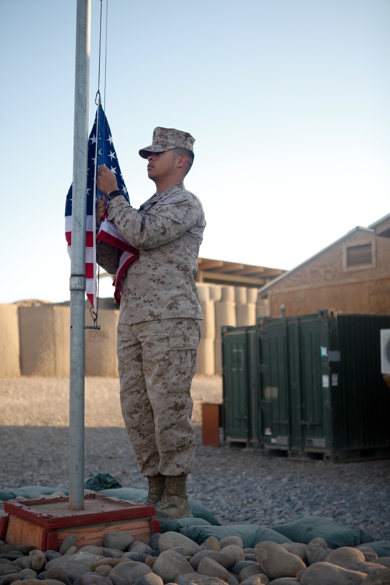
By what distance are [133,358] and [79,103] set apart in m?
1.31

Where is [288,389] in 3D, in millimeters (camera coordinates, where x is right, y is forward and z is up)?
(1329, 8195, -1373)

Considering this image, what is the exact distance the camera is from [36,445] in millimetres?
8820

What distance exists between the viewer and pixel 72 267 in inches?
109

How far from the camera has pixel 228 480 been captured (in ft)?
21.4

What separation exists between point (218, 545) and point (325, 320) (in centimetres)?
548

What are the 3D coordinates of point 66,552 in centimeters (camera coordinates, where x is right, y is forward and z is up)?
(-52, 234, -105)

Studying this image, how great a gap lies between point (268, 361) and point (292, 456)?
55.3 inches

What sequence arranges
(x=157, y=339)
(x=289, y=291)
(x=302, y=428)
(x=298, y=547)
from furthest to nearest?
(x=289, y=291) → (x=302, y=428) → (x=157, y=339) → (x=298, y=547)

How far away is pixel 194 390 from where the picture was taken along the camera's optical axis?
15.7 m

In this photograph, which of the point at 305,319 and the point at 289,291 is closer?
the point at 305,319

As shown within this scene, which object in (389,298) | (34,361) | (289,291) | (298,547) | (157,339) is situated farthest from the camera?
(34,361)

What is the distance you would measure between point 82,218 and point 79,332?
1.78 feet

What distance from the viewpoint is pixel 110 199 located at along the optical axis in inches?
118

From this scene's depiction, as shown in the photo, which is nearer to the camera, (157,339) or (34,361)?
(157,339)

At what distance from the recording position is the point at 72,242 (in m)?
2.77

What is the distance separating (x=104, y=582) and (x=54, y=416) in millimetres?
10485

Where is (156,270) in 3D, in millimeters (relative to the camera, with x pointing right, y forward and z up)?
(-199, 3025, 113)

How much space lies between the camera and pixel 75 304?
2.72 metres

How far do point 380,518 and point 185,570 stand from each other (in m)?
3.03

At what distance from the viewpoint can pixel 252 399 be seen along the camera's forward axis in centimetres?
890

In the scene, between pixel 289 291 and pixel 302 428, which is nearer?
pixel 302 428

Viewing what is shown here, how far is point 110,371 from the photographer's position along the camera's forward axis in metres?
16.5
